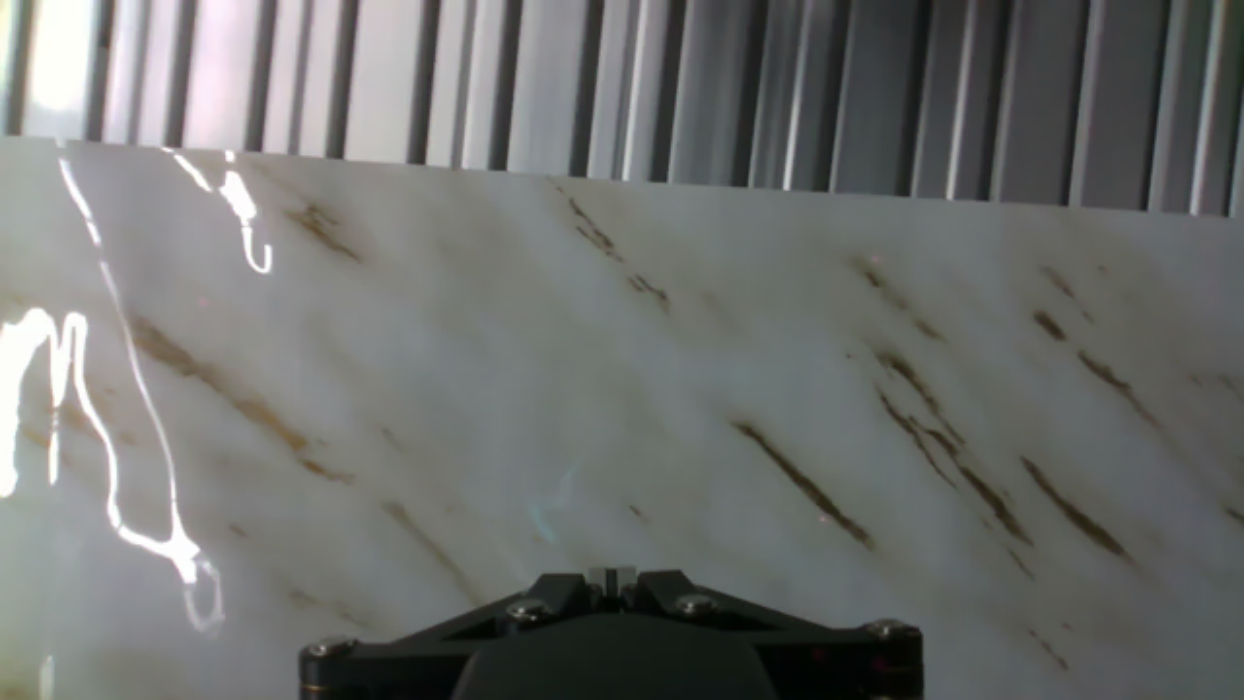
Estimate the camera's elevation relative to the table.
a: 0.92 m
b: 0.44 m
b: 0.44 m
